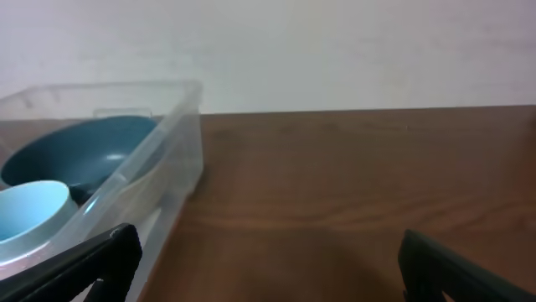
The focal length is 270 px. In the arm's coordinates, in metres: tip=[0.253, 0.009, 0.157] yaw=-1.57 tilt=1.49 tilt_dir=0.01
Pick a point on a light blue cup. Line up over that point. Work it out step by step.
Light blue cup: at (38, 205)
Spot straight below the gripper: below the image
Offset right in the image ≈ -0.206 m
Offset up in the image ≈ 0.112 m
Image right, in the arm's axes = (cos(yaw), sin(yaw)) = (cos(-1.57), sin(-1.57)) = (0.001, -1.000)
Image up, in the arm's axes = (-sin(yaw), cos(yaw)) = (1.000, 0.001)
Move = offset right × image right + offset up × image up = -0.206 × (0.001, -1.000) + 0.112 × (1.000, 0.001) = (0.112, 0.206) m
Goal = tip + move = (0.253, 0.009) + (0.112, 0.206) = (0.365, 0.215) m
Distance to move = √(0.112² + 0.206²) = 0.234 m
Lined up to begin with (within 0.02 m)? 0.234 ≥ 0.02, so no
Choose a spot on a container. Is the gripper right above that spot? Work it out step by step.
Container: at (140, 201)
Spot straight below the gripper: below the image
Offset right in the image ≈ -0.128 m
Offset up in the image ≈ 0.131 m
Image right, in the arm's axes = (cos(yaw), sin(yaw)) = (cos(-1.57), sin(-1.57)) = (0.001, -1.000)
Image up, in the arm's axes = (-sin(yaw), cos(yaw)) = (1.000, 0.001)
Move = offset right × image right + offset up × image up = -0.128 × (0.001, -1.000) + 0.131 × (1.000, 0.001) = (0.131, 0.128) m
Goal = tip + move = (0.253, 0.009) + (0.131, 0.128) = (0.384, 0.137) m
Distance to move = √(0.131² + 0.128²) = 0.183 m
Lined up (within 0.02 m)? 0.183 ≥ 0.02, so no
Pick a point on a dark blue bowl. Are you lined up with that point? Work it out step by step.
Dark blue bowl: at (75, 156)
Spot straight below the gripper: below the image
Offset right in the image ≈ -0.274 m
Offset up in the image ≈ 0.250 m
Image right, in the arm's axes = (cos(yaw), sin(yaw)) = (cos(-1.57), sin(-1.57)) = (0.001, -1.000)
Image up, in the arm's axes = (-sin(yaw), cos(yaw)) = (1.000, 0.001)
Move = offset right × image right + offset up × image up = -0.274 × (0.001, -1.000) + 0.250 × (1.000, 0.001) = (0.250, 0.274) m
Goal = tip + move = (0.253, 0.009) + (0.250, 0.274) = (0.503, 0.283) m
Distance to move = √(0.250² + 0.274²) = 0.371 m
Lined up (within 0.02 m)? 0.371 ≥ 0.02, so no
